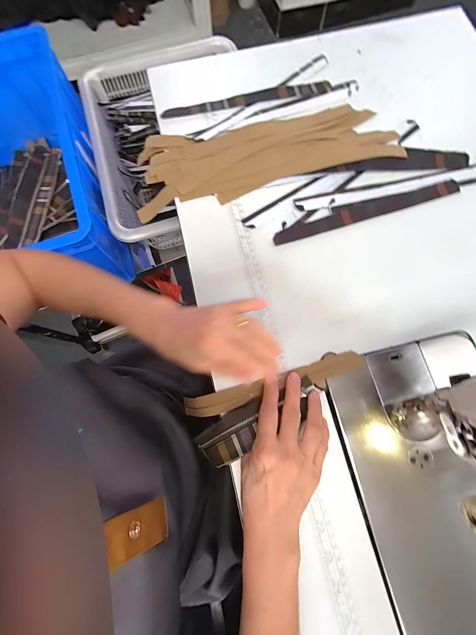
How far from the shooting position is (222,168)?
0.339 meters

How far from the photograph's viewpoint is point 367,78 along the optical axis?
395mm

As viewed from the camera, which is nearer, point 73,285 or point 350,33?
point 73,285

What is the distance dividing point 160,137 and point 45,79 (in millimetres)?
482

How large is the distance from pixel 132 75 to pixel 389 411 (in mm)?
1055

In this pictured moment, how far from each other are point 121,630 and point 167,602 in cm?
4.3

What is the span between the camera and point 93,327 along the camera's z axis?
867mm

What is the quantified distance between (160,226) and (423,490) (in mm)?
567

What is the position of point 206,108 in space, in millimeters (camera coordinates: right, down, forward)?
(-48, -318, 380)

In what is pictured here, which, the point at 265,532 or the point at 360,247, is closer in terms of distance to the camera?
the point at 265,532

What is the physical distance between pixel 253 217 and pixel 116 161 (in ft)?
1.438

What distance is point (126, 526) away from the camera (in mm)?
184

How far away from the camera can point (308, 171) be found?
1.132 ft

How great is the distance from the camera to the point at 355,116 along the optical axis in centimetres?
37.5

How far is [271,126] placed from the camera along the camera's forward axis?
0.352 metres

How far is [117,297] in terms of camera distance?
262 millimetres

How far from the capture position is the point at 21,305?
0.908 ft

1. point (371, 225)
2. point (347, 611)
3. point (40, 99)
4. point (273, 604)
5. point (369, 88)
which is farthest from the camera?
point (40, 99)

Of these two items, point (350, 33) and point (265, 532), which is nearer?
point (265, 532)

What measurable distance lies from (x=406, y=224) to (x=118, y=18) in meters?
1.802

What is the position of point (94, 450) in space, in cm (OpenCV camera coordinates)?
(-12.2, 11.3, 21.2)

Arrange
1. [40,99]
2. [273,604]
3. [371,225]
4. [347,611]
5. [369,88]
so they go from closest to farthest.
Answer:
[273,604], [347,611], [371,225], [369,88], [40,99]

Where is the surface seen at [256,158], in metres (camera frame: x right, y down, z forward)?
(0.025, -0.217, 0.341)
